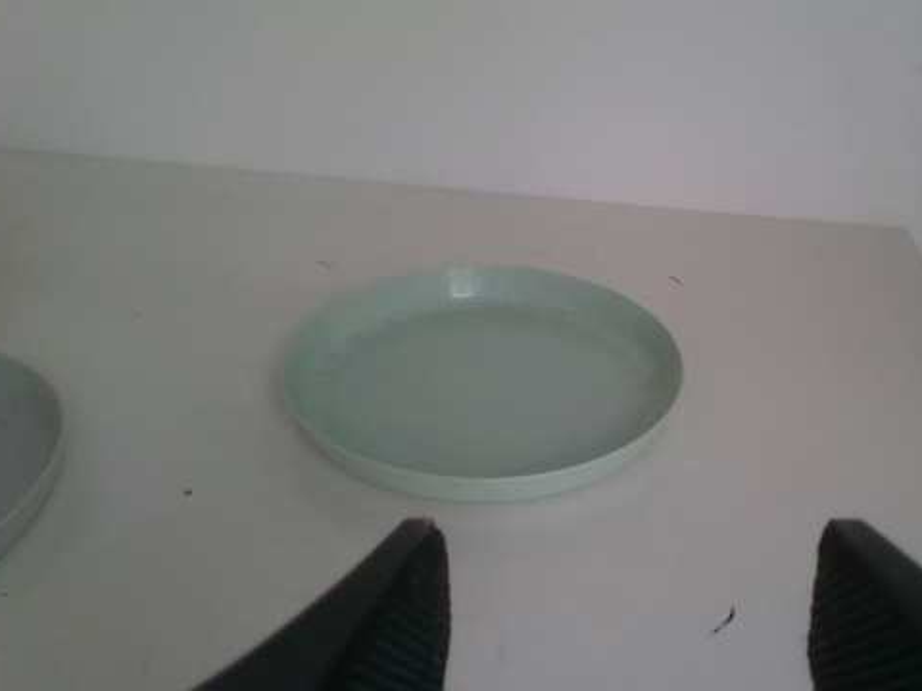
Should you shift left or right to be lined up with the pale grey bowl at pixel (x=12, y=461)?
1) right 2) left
2)
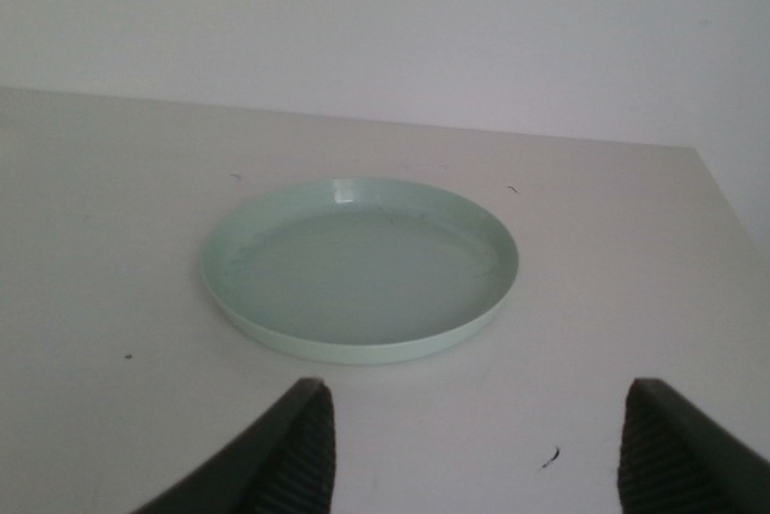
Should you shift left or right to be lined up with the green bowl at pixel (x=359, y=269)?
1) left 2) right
1)
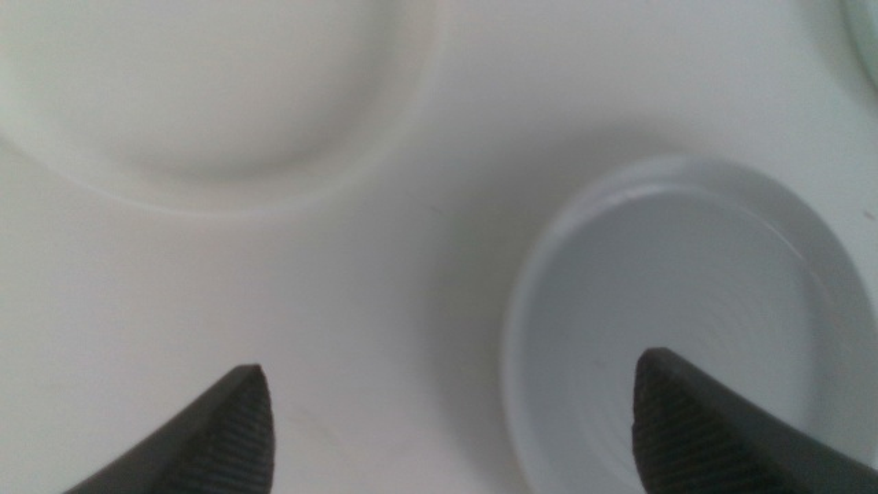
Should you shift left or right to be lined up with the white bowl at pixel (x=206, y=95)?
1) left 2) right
1)
